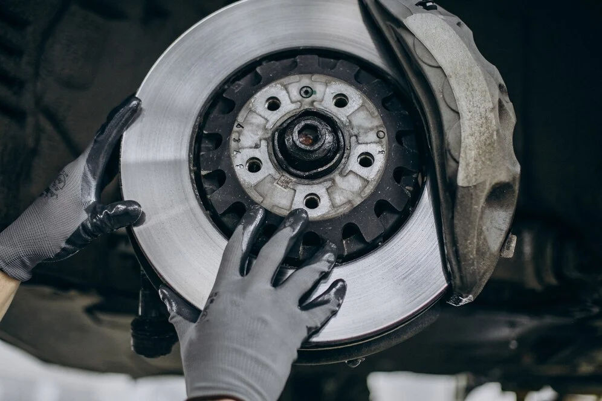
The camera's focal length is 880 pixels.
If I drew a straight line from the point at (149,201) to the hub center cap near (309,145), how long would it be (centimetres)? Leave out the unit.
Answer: 17.9
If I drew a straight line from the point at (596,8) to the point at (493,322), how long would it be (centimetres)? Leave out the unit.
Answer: 42.6
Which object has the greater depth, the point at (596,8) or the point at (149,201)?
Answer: point at (596,8)
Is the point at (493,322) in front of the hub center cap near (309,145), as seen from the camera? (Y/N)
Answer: N
